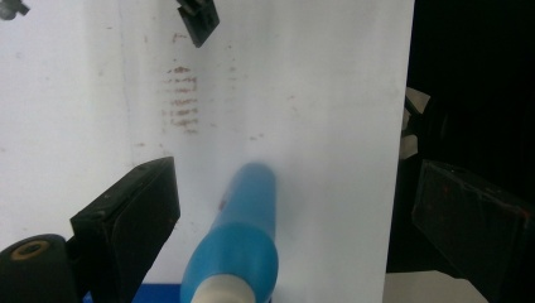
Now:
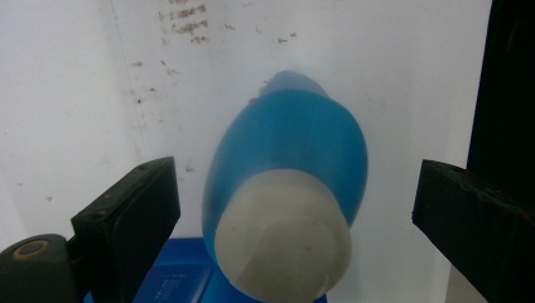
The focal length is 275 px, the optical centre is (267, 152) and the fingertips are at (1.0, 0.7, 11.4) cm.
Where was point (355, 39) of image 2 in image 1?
[307, 141]
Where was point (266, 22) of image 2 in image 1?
[242, 124]
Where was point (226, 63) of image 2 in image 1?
[209, 151]
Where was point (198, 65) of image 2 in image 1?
[188, 150]
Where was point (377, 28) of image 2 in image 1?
[325, 133]
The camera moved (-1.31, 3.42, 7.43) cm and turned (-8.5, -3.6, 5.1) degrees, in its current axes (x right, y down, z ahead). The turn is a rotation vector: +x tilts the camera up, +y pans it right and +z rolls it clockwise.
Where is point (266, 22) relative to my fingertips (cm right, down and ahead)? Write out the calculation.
Same point in image 1: (242, 124)
Lens distortion: small
With the camera's turn undone = (242, 124) rotated by (8.5, 3.6, -5.1) degrees = (255, 84)
Disparity in y = 84 − 22 = 62 px
Pixels from centre = 84 − 152 = -68 px
Depth = (focal length × move down − pixels from centre × move ahead) ÷ disparity = (275 × 3.42 − (-68) × 7.43) ÷ 62 = (940.5 − (-505.24)) ÷ 62 = 1445.74 ÷ 62 = 23.3 cm
Right of the camera = (x − centre x) × depth ÷ focal length = (266 − 267) × 23.3 ÷ 275 = -0.1 cm
Down from the camera = (y − centre y) × depth ÷ focal length = (22 − 152) × 23.3 ÷ 275 = -11.0 cm
From the fingertips = (right, down, depth) − fingertips = (-0.1, -11.0, 23.3) − (1.0, 0.7, 11.4) = (-1.1, -11.7, 11.9) cm
Between the fingers? no
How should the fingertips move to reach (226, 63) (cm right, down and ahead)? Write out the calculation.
Same point in image 1: (209, 151)
Lens distortion: small
With the camera's turn undone = (209, 151) rotated by (8.5, 3.6, -5.1) degrees = (225, 115)
Disparity in y = 115 − 63 = 52 px
Pixels from centre = 115 − 152 = -37 px
Depth = (focal length × move down − pixels from centre × move ahead) ÷ disparity = (275 × 3.42 − (-37) × 7.43) ÷ 52 = (940.5 − (-274.91)) ÷ 52 = 1215.41 ÷ 52 = 23.4 cm
Right of the camera = (x − centre x) × depth ÷ focal length = (226 − 267) × 23.4 ÷ 275 = -3.5 cm
Down from the camera = (y − centre y) × depth ÷ focal length = (63 − 152) × 23.4 ÷ 275 = -7.6 cm
From the fingertips = (right, down, depth) − fingertips = (-3.5, -7.6, 23.4) − (1.0, 0.7, 11.4) = (-4.5, -8.3, 12.0) cm
Between the fingers? no
